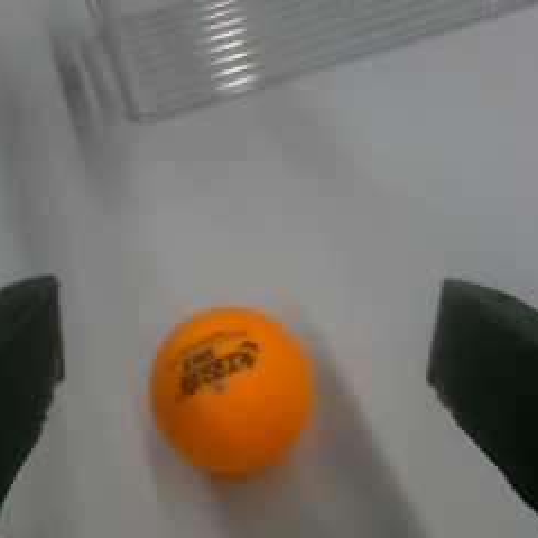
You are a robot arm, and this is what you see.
> Depth estimate for the orange ball @ [229, 382], please.
102 millimeters
> Does the orange ball @ [229, 382] surpass 50 millimeters in width?
no
